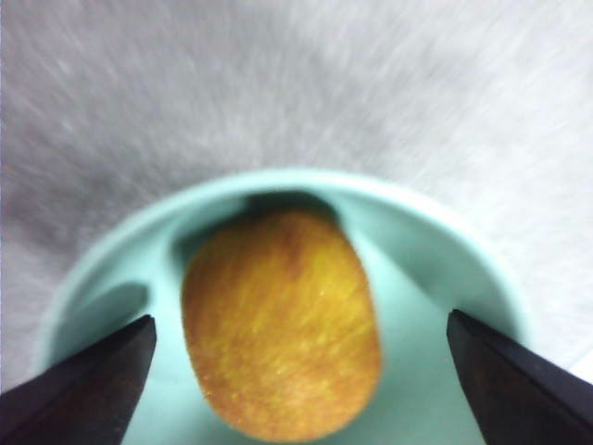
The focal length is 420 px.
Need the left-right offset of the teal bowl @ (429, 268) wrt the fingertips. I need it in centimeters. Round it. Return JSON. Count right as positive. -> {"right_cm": 4}
